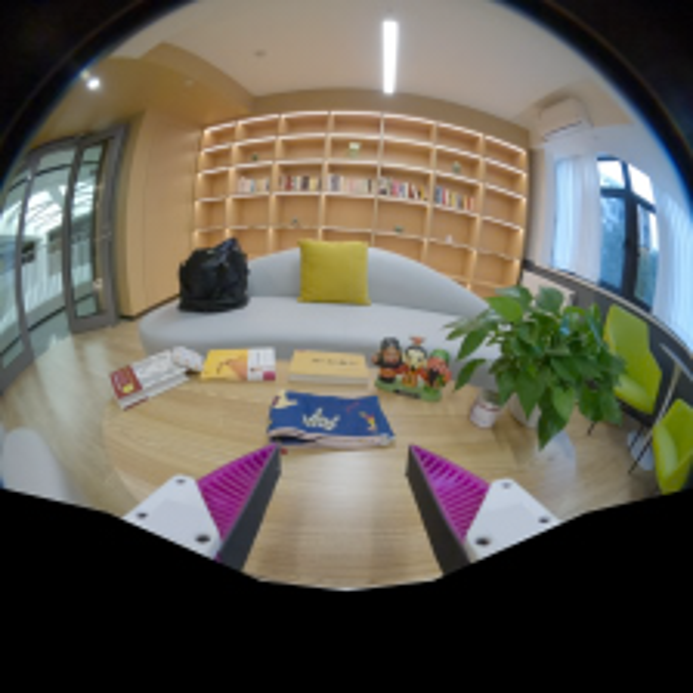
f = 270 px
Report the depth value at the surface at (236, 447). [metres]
0.45
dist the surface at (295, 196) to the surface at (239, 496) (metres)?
3.14
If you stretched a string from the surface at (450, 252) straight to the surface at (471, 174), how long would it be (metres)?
1.00
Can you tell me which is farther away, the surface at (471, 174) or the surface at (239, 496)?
surface at (471, 174)
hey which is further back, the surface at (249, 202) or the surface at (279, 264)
surface at (249, 202)
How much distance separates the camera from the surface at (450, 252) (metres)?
2.84
